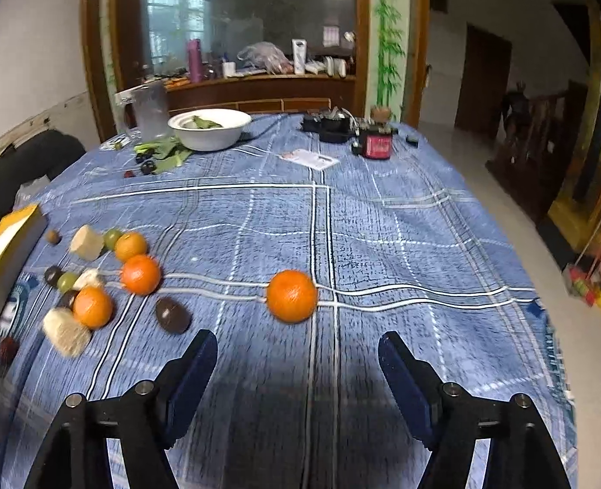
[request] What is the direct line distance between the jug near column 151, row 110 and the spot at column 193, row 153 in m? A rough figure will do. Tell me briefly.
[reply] Estimated: 0.17 metres.
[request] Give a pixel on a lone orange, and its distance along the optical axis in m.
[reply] column 291, row 296, 0.17 metres
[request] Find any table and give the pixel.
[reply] column 410, row 241
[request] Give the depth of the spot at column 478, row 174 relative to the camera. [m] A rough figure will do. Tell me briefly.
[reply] Close to 2.33 metres.
